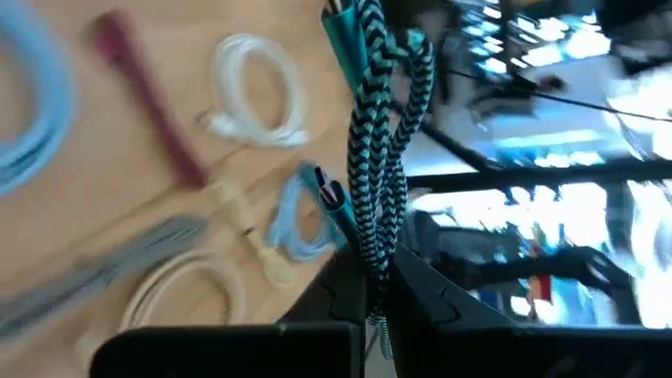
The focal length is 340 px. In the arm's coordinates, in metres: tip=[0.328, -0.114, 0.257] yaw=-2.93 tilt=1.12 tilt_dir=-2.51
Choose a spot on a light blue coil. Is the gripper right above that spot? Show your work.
Light blue coil: pixel (26, 152)
Where the gripper would land: (18, 227)
Gap right in the picture ≈ -0.001 m
Gap up in the picture ≈ 0.050 m
Picture right, in the arm's axes = (cos(yaw), sin(yaw)) = (cos(-2.93), sin(-2.93)) = (-0.978, -0.210)
Picture up, in the arm's axes = (-sin(yaw), cos(yaw)) = (0.210, -0.978)
Move = gap right × picture right + gap up × picture up = -0.001 × (-0.978, -0.210) + 0.050 × (0.210, -0.978) = (0.011, -0.049) m
New position = tip + move = (0.328, -0.114) + (0.011, -0.049) = (0.339, -0.163) m
Distance to move = √(0.011² + (-0.049)²) = 0.050 m
Lined up (within 0.02 m)? 0.050 ≥ 0.02, so no
